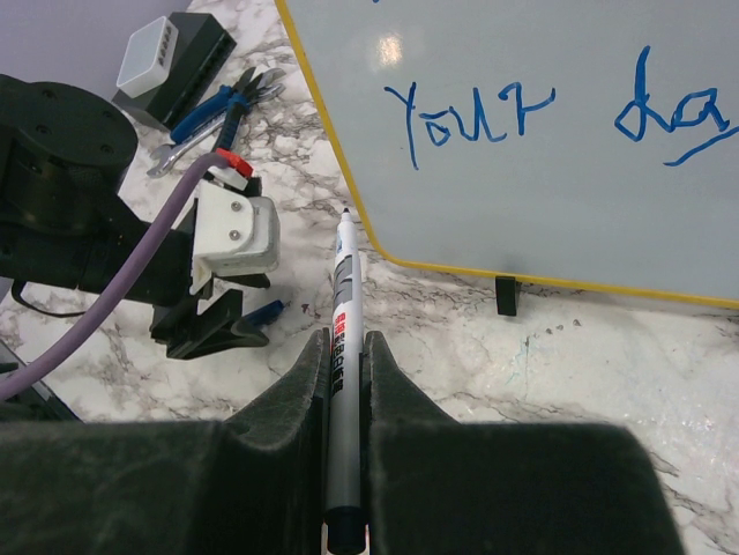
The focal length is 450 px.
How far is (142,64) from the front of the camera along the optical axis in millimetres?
573

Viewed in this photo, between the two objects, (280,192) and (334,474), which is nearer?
(334,474)

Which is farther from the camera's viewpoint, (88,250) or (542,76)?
(88,250)

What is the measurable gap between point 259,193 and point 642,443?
273 mm

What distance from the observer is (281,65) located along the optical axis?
566 millimetres

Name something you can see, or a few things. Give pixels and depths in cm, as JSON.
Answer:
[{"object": "marker", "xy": [343, 335], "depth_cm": 13.6}]

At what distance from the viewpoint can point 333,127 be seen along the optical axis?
286 millimetres

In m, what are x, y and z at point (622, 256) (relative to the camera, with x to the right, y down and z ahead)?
(0.145, -0.014, 0.260)

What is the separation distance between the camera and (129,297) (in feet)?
1.000

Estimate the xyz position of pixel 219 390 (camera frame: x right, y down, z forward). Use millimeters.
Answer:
(-141, 100, 415)

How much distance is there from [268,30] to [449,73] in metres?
0.487

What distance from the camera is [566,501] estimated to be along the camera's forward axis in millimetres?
32

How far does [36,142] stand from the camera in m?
0.207

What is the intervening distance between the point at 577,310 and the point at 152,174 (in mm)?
543

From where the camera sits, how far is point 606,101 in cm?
20.3

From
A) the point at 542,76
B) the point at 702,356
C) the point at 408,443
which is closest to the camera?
the point at 408,443

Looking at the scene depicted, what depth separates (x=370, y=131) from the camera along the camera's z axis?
275 mm

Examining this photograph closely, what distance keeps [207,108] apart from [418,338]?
42.3 cm
